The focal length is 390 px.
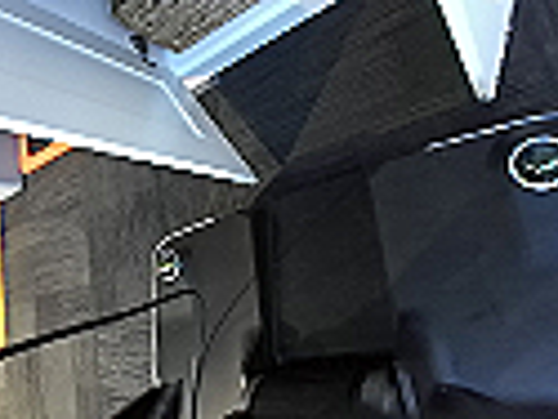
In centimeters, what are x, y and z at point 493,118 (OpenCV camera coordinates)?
(36.1, -15.5, 70.1)

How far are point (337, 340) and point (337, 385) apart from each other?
0.10 meters

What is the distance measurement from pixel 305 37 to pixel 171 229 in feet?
1.92

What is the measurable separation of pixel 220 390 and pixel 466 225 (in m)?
0.41

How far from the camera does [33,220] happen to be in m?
1.38

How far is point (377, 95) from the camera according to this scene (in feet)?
2.63

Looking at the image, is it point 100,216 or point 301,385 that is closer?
point 301,385

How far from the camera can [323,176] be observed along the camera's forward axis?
2.769 feet

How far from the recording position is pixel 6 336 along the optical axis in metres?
1.43

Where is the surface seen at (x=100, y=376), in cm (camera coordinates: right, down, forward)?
(-54.5, 51.2, 113.4)

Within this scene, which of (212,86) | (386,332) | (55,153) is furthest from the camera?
(55,153)

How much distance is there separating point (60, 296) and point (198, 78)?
877 mm

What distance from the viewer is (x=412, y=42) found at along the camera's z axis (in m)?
0.77

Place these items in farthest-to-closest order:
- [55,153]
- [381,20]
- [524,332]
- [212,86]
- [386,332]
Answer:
[55,153] → [212,86] → [381,20] → [386,332] → [524,332]

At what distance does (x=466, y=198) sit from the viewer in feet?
1.50

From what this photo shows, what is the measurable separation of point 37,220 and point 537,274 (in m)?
1.50

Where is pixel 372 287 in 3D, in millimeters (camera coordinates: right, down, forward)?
(120, 102, 521)

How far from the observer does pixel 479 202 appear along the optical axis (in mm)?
450

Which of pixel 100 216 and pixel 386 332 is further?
pixel 100 216

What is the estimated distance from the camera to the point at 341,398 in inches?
15.94

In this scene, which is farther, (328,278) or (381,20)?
(381,20)

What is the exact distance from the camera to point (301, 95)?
88.5 centimetres

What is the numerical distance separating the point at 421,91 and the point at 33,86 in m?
0.66
